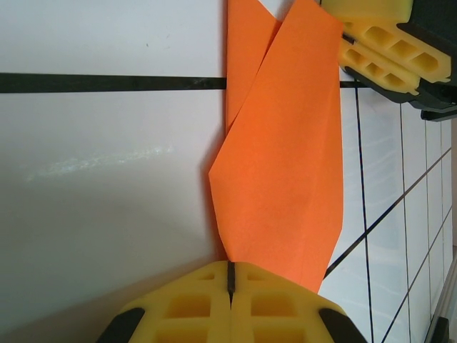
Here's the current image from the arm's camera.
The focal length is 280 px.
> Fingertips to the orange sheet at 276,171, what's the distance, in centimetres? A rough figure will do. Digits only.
4
